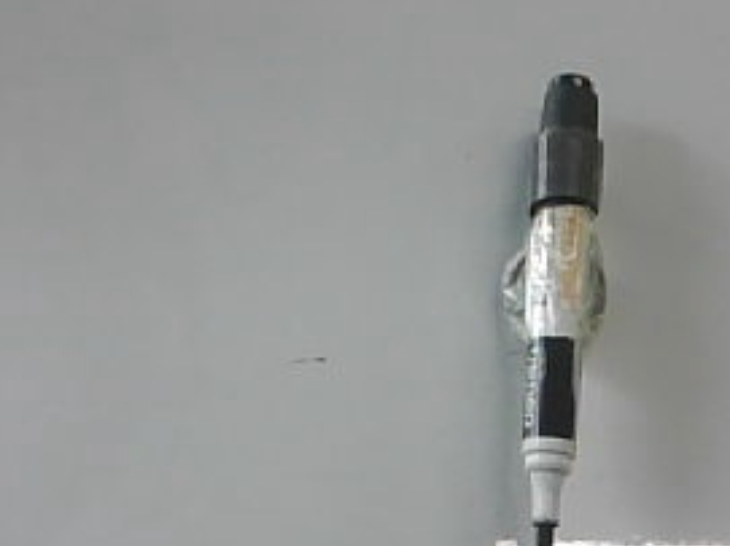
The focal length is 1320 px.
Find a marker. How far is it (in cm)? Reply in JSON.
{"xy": [556, 299], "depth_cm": 35.7}
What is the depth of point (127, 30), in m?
0.395
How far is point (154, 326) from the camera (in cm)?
37.7
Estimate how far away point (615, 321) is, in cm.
38.3
